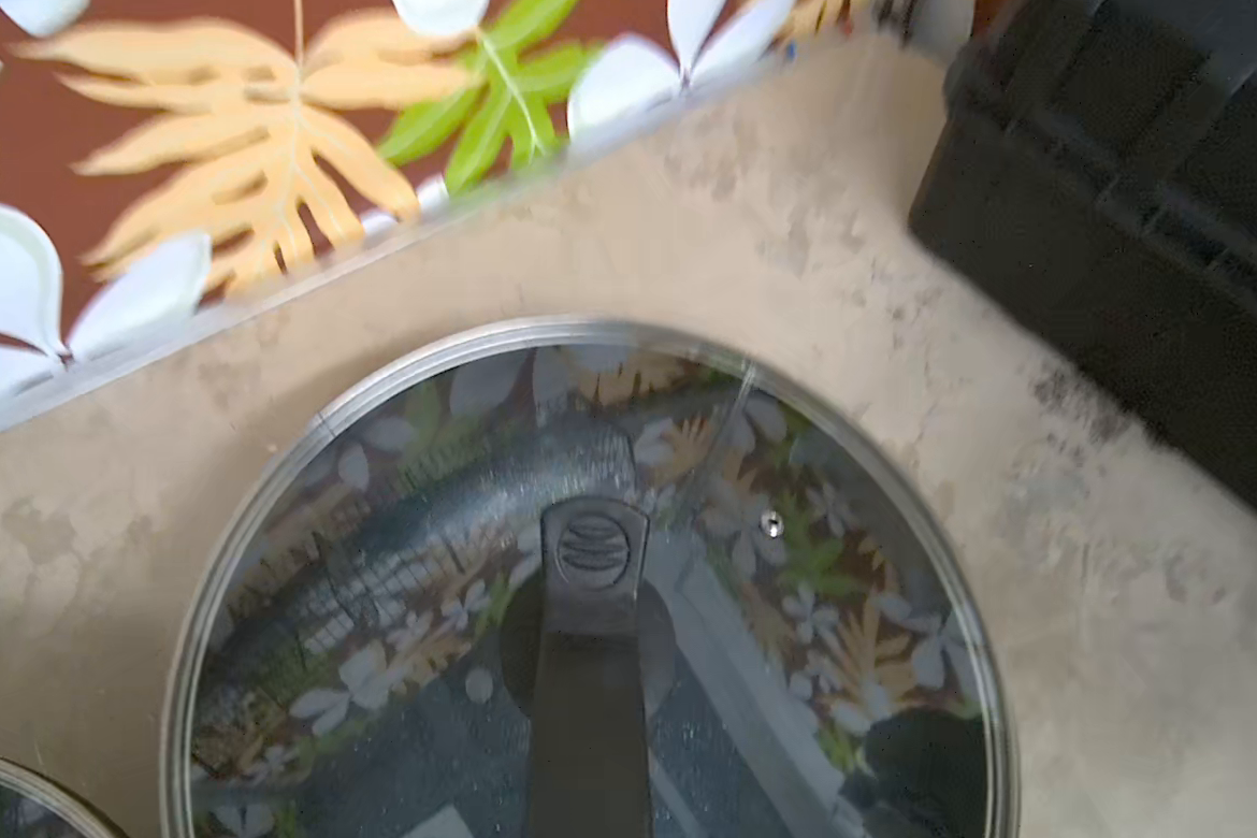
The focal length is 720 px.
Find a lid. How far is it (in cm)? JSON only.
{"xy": [766, 508], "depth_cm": 32.7}
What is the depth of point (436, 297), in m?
0.47
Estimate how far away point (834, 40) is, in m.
0.61
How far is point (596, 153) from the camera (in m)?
0.54
